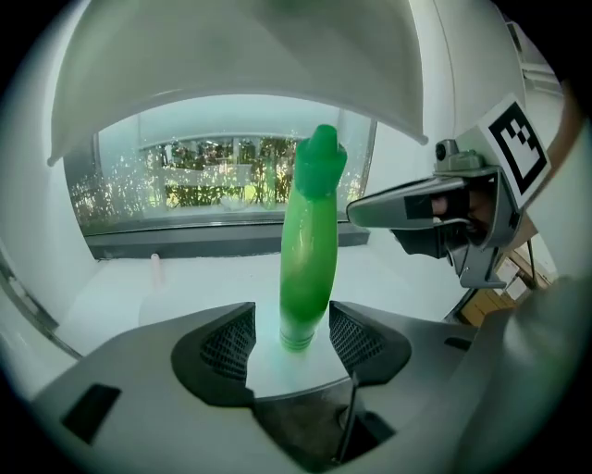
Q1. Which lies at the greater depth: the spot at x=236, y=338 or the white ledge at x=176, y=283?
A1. The white ledge at x=176, y=283, I'd say.

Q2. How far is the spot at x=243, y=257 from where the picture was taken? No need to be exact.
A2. About 0.35 m from the camera.

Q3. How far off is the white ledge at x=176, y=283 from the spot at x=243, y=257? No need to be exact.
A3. Best guess: 0.18 m.

